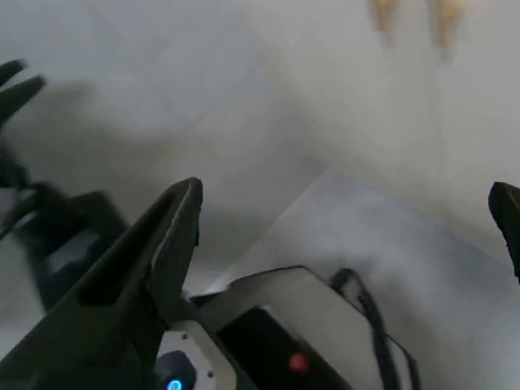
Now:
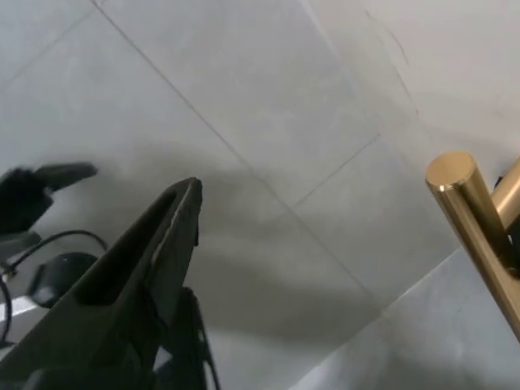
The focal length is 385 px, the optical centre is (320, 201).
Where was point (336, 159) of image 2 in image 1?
[222, 85]
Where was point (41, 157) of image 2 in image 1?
out of view
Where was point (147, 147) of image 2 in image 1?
[45, 61]
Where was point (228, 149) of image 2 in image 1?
[126, 70]
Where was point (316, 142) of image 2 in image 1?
[205, 68]
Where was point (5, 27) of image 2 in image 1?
out of view
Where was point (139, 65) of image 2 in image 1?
out of view
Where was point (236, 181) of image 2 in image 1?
[135, 101]
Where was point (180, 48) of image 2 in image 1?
out of view
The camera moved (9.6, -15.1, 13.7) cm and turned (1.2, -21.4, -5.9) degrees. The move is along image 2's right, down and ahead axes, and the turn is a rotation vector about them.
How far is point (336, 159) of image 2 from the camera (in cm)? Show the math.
Match in image 1: (222, 85)
Lens distortion: small
Without the rotation = (222, 85) rotated by (-1.2, 21.4, 5.9) degrees = (380, 94)
Parallax in y = 94 - 159 = -65 px
Pixels from centre = 94 - 201 = -107 px
Depth = (focal length × move down - pixels from centre × move ahead) / parallax = (385 × (-15.1) - (-107) × 13.7) / (-65) = (-5813.5 - (-1465.9)) / (-65) = -4347.6 / (-65) = 66.9 cm
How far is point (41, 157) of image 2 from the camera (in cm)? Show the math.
Match in image 1: out of view, so can't triangulate
Depth ≈ 52.2 cm
